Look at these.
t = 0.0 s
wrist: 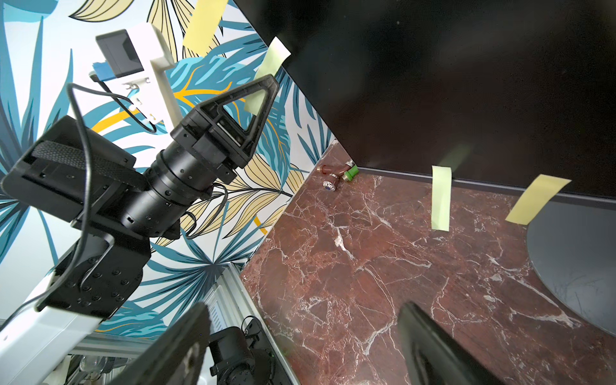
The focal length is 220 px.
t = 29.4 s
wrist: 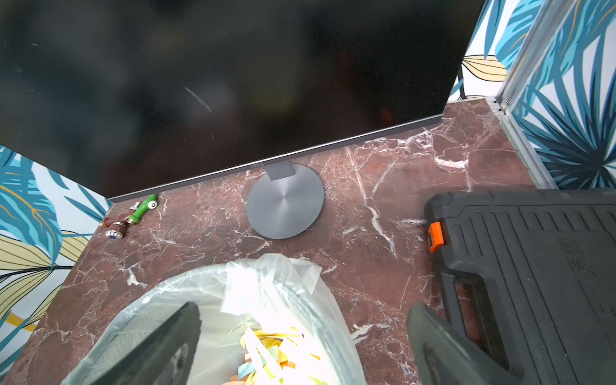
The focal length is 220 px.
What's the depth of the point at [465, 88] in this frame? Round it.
Approximately 23 inches.
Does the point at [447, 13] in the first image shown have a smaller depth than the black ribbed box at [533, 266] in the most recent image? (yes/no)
Yes.
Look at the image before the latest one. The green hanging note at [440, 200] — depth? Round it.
Approximately 10 inches.
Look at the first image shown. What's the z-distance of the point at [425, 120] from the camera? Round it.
Approximately 8 inches.
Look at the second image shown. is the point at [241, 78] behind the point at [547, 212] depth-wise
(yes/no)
No.
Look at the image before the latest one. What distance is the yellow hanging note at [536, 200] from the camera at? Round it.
Approximately 8 inches.
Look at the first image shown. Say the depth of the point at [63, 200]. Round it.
Approximately 7 inches.
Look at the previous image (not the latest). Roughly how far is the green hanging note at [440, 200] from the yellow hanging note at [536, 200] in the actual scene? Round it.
Approximately 3 inches.
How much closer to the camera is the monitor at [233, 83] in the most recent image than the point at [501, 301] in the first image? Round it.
2 inches.
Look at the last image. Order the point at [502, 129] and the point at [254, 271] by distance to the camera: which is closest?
The point at [254, 271].
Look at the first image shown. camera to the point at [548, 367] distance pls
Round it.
Approximately 10 inches.
